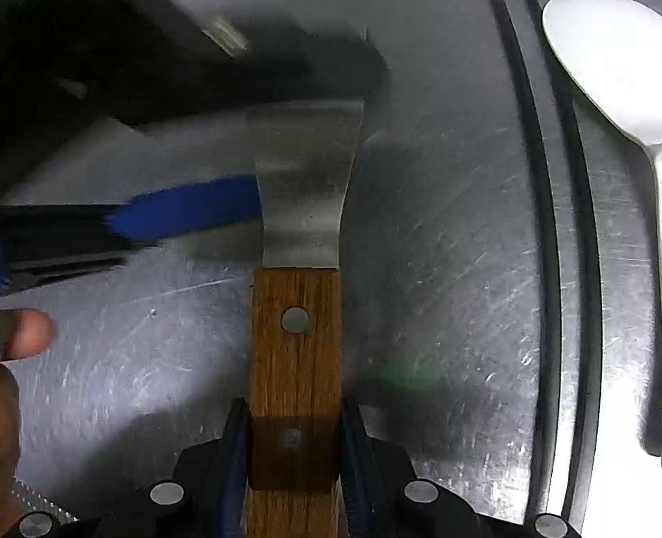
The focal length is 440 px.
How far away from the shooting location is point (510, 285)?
174 mm

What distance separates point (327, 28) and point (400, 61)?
0.164 ft

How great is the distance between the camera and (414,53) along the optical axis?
0.203 meters

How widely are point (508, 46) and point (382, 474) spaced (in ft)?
0.656

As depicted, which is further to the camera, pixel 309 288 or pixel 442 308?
pixel 442 308

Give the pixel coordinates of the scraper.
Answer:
(300,261)

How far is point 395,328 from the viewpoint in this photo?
0.614 feet

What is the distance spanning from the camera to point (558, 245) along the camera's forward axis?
169mm

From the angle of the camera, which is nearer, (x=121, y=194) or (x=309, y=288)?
(x=309, y=288)

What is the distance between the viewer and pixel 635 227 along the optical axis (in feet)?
0.516

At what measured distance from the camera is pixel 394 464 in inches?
3.65

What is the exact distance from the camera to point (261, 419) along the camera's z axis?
11.0 centimetres

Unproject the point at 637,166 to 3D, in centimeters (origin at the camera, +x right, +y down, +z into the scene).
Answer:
(14.0, -4.8, 15.8)

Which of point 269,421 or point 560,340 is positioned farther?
point 560,340

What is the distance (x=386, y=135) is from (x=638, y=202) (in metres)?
0.123

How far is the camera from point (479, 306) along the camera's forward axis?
0.577ft

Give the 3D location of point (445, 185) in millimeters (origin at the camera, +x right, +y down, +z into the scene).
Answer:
(52, -38, 190)
